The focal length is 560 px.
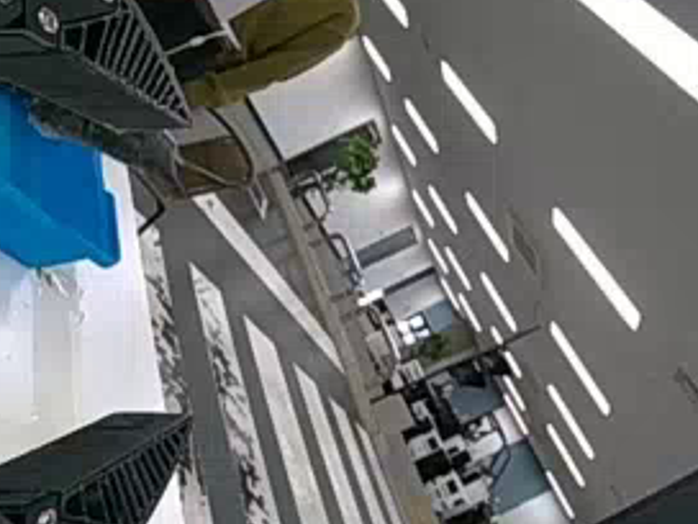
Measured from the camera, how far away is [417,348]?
7.64m

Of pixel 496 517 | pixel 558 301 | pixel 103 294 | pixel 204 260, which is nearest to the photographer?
pixel 103 294

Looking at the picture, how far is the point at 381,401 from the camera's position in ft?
23.92

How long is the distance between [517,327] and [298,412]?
14.299 feet

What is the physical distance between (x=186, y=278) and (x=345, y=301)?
443.4cm

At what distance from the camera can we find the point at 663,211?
3200 millimetres

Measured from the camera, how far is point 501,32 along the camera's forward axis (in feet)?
13.88

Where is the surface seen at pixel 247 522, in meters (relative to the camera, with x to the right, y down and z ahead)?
(-0.457, 1.187, 2.553)

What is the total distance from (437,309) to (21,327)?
7359 mm

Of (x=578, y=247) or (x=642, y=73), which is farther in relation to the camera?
(x=578, y=247)

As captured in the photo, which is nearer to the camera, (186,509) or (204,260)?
(186,509)

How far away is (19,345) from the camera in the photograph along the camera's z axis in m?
0.49

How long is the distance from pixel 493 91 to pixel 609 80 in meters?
1.84

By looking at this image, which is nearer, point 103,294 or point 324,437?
point 103,294

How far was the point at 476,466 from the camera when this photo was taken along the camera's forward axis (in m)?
9.07

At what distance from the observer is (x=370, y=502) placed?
507.5 cm

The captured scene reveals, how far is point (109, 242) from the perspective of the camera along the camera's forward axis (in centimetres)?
58.0

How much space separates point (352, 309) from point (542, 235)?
2.96 metres

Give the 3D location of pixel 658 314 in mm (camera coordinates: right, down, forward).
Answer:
(2247, 382, 3880)

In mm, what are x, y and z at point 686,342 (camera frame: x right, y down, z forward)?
(2312, 554, 3639)

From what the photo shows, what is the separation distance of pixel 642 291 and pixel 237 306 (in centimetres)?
294.2

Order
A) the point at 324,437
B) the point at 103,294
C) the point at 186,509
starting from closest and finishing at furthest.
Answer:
the point at 103,294, the point at 186,509, the point at 324,437

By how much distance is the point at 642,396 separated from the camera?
16.038 ft
